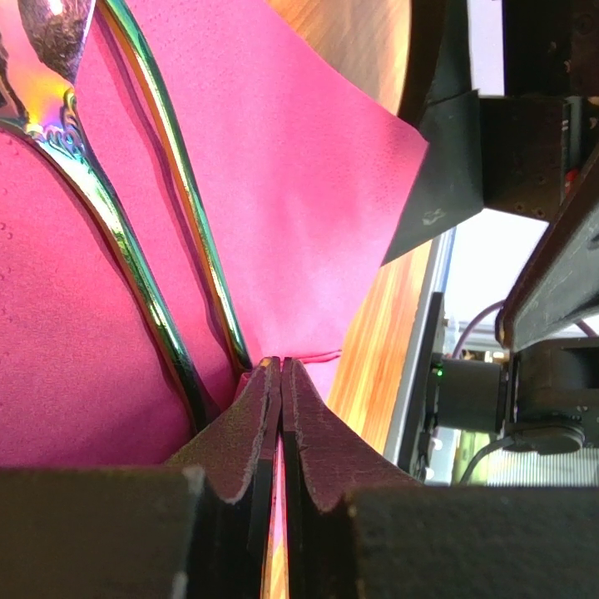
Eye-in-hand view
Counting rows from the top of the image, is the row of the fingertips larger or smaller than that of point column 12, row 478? smaller
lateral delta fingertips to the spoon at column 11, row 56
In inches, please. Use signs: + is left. 1.3
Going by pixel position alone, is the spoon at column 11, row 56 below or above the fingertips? above
